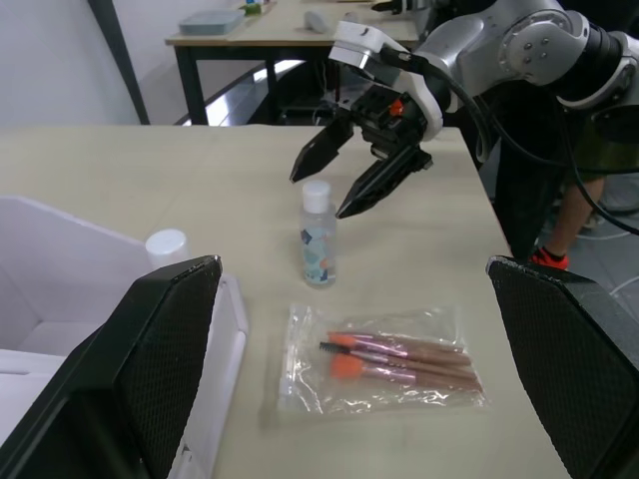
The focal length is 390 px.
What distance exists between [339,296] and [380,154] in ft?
0.430

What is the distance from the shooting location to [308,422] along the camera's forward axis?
0.866 ft

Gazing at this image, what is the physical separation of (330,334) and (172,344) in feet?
0.825

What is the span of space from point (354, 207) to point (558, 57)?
0.633ft

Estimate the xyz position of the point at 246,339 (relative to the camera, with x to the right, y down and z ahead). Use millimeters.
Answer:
(-59, 82, 314)

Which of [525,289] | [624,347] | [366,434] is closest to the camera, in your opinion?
[624,347]

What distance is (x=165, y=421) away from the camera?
6.8 cm

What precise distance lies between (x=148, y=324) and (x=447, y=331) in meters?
0.292

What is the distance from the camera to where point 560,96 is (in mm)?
334

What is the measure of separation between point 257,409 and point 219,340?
0.184 ft

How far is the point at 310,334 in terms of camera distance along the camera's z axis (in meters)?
0.322

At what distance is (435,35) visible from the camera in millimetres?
334

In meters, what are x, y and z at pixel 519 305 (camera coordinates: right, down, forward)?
(0.045, 0.016, 0.087)

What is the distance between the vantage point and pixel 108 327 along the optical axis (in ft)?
0.211

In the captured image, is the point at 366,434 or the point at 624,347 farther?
the point at 366,434

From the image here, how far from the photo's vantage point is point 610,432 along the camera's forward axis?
60mm

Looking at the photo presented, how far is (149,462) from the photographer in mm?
64

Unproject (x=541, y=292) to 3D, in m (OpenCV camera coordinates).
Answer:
(0.044, 0.011, 0.078)

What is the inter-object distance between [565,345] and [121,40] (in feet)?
4.458

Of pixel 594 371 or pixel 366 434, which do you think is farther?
pixel 366 434

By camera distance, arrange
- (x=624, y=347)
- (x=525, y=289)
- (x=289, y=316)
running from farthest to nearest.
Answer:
(x=289, y=316), (x=525, y=289), (x=624, y=347)

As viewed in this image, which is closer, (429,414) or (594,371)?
(594,371)

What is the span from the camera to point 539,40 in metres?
0.292
